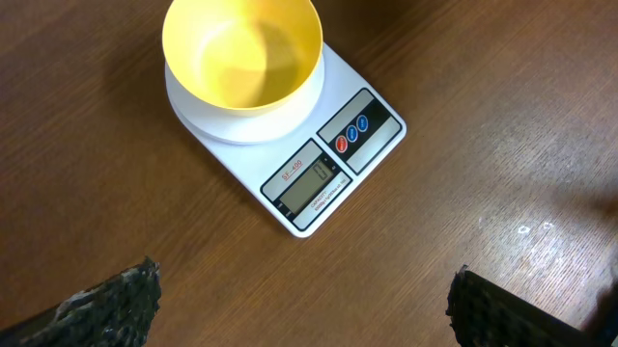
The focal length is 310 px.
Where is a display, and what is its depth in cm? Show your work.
Position in the image: (312, 181)
Opposite edges: (288, 206), (326, 166)
Size in the image = √((326 − 288)² + (206 − 166)²) = 55 px
Physical size ≈ 5.1 cm
Depth = focal length × physical size / size in the image = 310 × 5.1 / 55 = 28.7 cm
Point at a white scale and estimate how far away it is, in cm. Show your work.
Position in the image: (301, 152)
Opposite edges: (224, 165), (336, 54)
Size in the image = √((336 − 224)² + (165 − 54)²) = 158 px
Physical size ≈ 15.1 cm
Depth = focal length × physical size / size in the image = 310 × 15.1 / 158 = 29.6 cm
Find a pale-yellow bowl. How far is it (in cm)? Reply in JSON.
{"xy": [243, 43], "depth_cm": 28.0}
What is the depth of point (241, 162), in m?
0.280
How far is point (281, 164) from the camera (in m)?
0.283
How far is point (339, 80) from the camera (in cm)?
30.0
